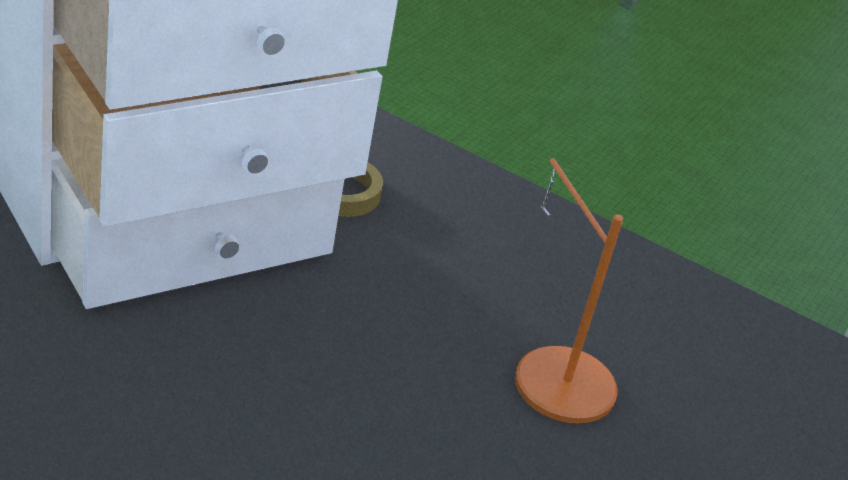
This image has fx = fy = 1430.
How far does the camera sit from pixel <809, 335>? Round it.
1.8 m.

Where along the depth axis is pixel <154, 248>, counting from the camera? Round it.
1.6 m.

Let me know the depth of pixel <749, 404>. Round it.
1.7 m.

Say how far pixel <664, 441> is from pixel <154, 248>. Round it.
0.6 m.

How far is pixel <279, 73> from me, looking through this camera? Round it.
1.5 m.

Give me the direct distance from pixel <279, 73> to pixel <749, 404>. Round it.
0.7 m.

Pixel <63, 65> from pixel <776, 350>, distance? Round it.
0.9 m.

